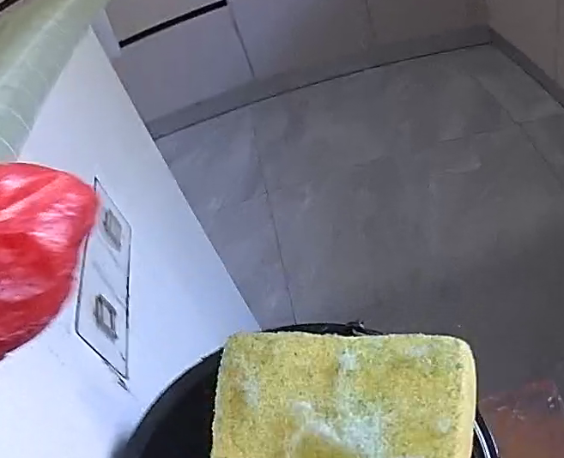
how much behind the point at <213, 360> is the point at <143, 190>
279 mm

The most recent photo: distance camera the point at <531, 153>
1324 mm

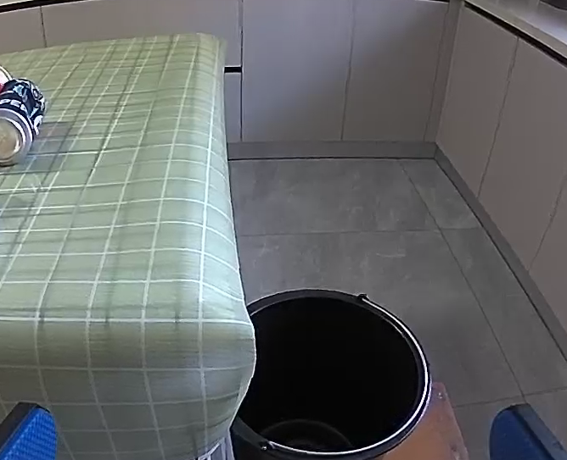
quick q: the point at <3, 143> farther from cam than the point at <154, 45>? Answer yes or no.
no

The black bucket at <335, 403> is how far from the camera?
700 mm

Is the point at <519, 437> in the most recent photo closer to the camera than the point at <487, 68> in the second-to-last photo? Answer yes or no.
yes

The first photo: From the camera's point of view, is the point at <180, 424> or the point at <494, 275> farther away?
the point at <494, 275>

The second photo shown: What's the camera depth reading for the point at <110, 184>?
441 mm

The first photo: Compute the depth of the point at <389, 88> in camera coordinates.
1712 mm

